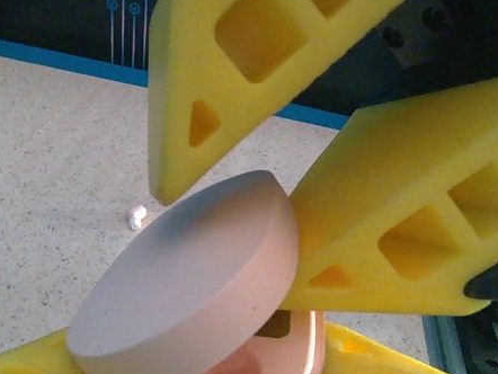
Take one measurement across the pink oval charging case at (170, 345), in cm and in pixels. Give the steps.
Actual size ≈ 3.4 cm
Opposite edges: (82, 370), (287, 312)
Size in pixels = √((287 − 82)² + (370 − 312)²) = 213 px
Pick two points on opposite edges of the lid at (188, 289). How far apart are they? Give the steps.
Actual size ≈ 3.9 cm
Opposite edges: (81, 366), (293, 215)
Size in pixels = √((293 − 81)² + (366 − 215)²) = 260 px
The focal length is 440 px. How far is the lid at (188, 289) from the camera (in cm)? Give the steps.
Depth = focal length × actual size / size in pixels = 440 × 3.9 / 260 = 6.6 cm
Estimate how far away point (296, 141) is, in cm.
59.7
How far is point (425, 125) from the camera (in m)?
0.076
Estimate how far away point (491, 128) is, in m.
0.061
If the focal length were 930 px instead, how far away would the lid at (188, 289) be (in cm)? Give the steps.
Depth = focal length × actual size / size in pixels = 930 × 3.9 / 260 = 13.9 cm
